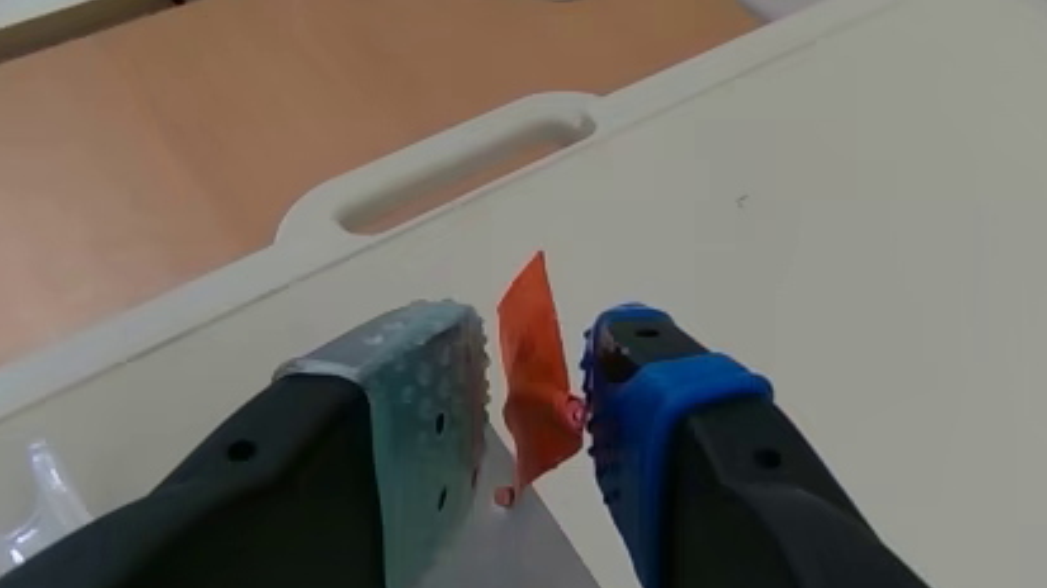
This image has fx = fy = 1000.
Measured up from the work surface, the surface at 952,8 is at 0.000 m.
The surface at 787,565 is 0.177 m above the work surface.
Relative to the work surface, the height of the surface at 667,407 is 0.163 m.
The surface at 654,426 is 0.162 m above the work surface.
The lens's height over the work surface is 0.247 m.
